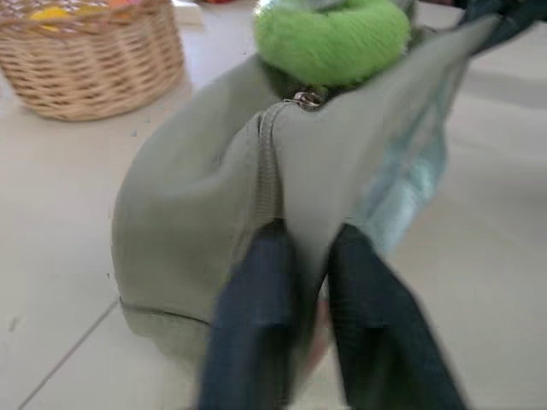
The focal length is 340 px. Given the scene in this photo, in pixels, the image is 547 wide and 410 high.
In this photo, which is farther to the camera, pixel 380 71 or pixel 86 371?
pixel 86 371

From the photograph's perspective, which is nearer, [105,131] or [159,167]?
[159,167]

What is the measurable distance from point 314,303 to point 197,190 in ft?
0.174

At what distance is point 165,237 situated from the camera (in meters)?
0.110

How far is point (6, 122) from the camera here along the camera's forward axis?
35.4 cm

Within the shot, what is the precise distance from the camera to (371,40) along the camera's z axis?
0.113 meters

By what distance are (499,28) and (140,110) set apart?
0.320m

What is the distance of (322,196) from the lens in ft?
0.273

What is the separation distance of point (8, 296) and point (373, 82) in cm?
26.2

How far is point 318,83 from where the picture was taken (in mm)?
118

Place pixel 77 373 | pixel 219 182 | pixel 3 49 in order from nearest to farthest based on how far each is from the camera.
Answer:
1. pixel 219 182
2. pixel 77 373
3. pixel 3 49

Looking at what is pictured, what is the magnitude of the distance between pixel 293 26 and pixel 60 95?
0.301 m

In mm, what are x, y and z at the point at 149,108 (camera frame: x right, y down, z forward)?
(-133, -106, 360)

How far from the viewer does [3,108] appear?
0.371 metres

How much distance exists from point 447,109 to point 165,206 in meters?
0.146

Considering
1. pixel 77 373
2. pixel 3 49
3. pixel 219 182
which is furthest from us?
pixel 3 49

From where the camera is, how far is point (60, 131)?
339 mm

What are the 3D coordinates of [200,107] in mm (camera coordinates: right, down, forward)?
(-28, -38, 127)

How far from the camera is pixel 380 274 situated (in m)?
0.068

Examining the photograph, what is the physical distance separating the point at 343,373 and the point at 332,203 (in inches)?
1.49

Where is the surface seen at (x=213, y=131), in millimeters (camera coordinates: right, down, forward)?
(-22, -27, 121)

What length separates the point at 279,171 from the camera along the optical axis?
0.318 ft

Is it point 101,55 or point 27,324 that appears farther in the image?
point 101,55
